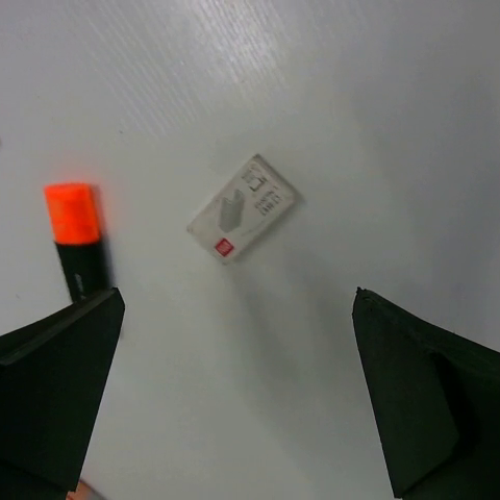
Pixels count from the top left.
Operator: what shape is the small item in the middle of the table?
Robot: a small rectangle
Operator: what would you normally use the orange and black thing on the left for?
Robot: it looks like a highlighter, which is used for marking text.
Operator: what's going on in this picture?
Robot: two dark gripper fingers are over a pale surface with a small white rectangular item printed with a red mark and an orange and black marker on it.
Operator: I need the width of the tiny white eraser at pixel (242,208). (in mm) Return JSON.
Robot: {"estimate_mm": 30}
